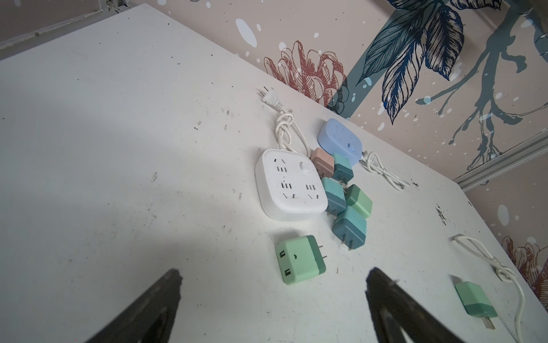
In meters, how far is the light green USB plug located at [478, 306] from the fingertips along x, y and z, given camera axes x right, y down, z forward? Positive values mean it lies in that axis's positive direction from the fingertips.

(0.347, 0.168, 0.229)

